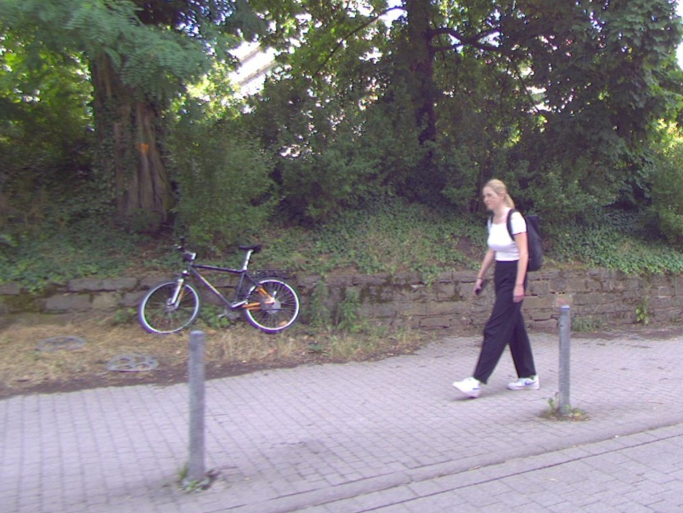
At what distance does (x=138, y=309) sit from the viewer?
717 cm

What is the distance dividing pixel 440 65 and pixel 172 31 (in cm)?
901

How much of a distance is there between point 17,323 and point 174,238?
67.1 inches

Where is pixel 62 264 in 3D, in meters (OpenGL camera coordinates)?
(-2.88, -0.07, -7.30)

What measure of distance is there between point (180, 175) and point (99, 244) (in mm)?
1180

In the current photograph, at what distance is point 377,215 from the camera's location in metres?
9.00

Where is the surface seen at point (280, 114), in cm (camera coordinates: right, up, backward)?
(-84, 191, -928)

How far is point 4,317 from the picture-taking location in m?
7.16

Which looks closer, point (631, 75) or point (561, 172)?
point (631, 75)

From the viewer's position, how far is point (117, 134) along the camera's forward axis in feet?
27.2

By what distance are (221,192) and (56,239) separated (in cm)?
184

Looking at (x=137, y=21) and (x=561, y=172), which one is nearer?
(x=137, y=21)

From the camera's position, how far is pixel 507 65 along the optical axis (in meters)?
12.4

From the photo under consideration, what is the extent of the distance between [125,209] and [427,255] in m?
3.76

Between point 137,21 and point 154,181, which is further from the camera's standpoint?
point 154,181

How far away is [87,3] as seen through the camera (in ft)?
16.2

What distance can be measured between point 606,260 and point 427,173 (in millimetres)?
3067

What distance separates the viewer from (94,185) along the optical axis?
8557 millimetres

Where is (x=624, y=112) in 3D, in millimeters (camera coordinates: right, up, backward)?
(4082, 1981, -9015)

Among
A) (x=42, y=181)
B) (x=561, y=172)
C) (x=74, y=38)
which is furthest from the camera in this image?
(x=561, y=172)

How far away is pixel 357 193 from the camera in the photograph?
30.9 feet

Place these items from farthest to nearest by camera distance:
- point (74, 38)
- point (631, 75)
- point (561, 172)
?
point (561, 172)
point (631, 75)
point (74, 38)

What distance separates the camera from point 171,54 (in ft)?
19.4
